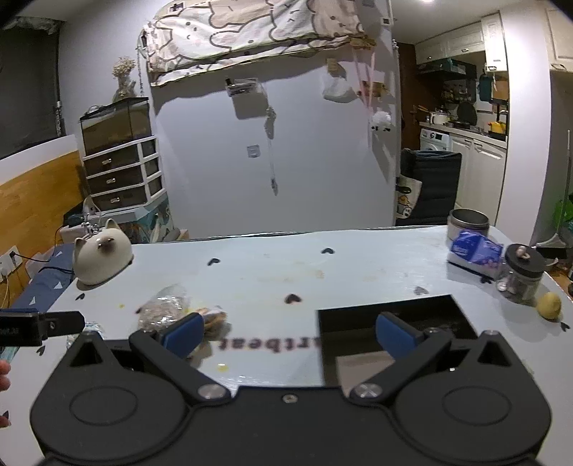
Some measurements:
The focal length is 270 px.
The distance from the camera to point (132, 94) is 98.1 cm.
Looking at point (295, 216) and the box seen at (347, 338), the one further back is point (295, 216).
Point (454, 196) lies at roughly 131.7 cm from the camera.
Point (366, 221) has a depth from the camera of 132.8 cm.
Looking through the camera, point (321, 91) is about 102.8 cm away.
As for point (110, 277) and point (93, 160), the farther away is point (93, 160).
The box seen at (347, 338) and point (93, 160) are 127.1 cm apart.
